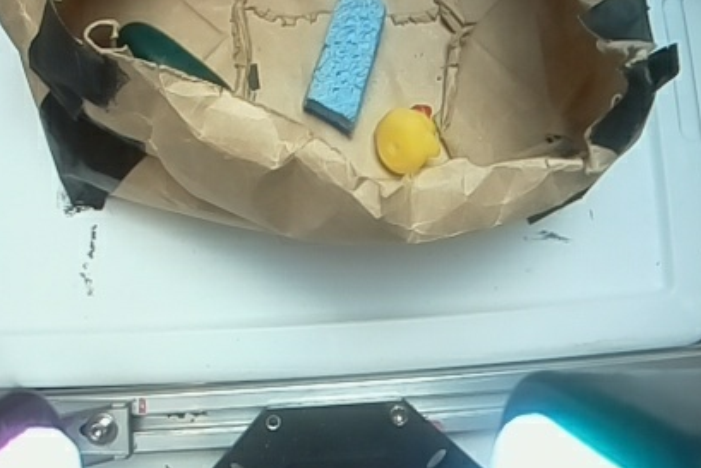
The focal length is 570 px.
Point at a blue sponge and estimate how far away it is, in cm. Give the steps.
Location: (335, 98)
Edges: (322, 50), (371, 66)
Size in pixels = sqrt((371 - 322)^2 + (66 - 50)^2) = 52 px
Real size: about 2.6 cm
Depth = focal length * real size / size in pixels = 570 * 2.6 / 52 = 28.5 cm
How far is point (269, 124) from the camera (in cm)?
19.0
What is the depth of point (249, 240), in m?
0.30
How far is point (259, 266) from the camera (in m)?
0.30
